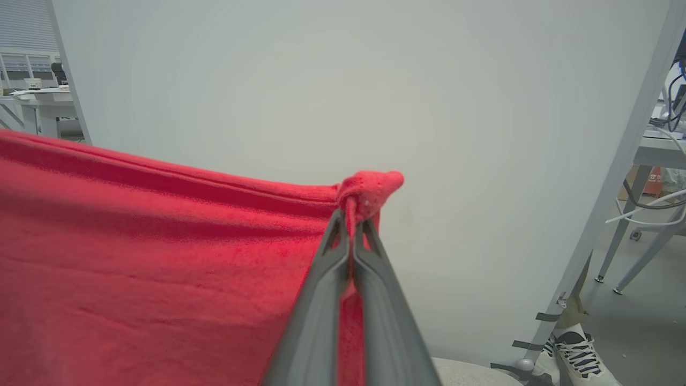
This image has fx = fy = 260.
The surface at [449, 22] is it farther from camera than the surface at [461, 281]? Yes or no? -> no
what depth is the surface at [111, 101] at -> 64.0cm
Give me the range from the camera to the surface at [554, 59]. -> 38.7cm
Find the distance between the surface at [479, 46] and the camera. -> 40.8cm
